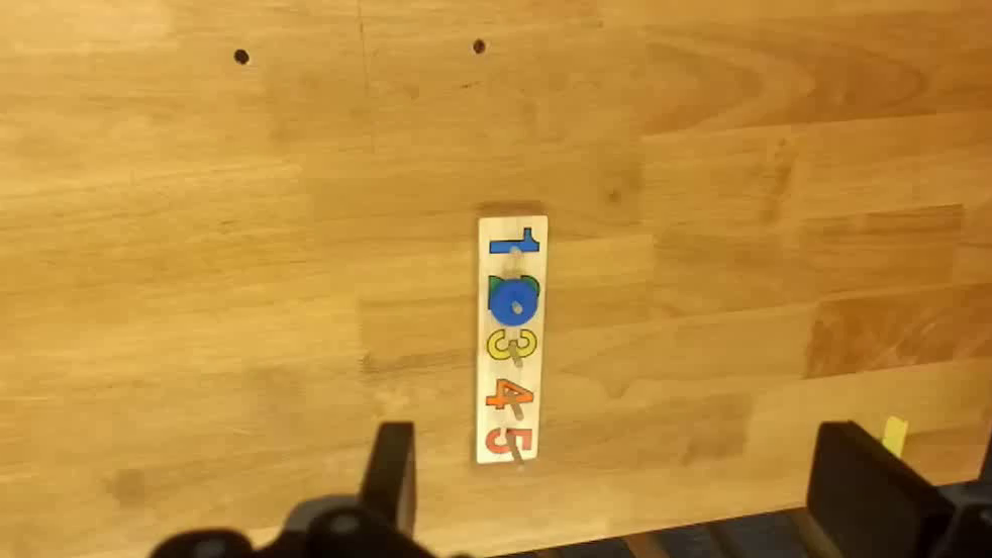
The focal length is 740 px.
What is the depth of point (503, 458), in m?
0.657
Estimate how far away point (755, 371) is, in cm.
66.2
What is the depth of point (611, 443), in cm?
66.8
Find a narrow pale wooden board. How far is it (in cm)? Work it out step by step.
Position in the image: (504, 266)
Endpoints: (477, 339), (546, 340)
Size in the image = sqrt((546 - 477)^2 + (340 - 339)^2) = 69 px
Physical size ≈ 5.7 cm
Depth = focal length * physical size / size in the image = 740 * 5.7 / 69 = 61.1 cm
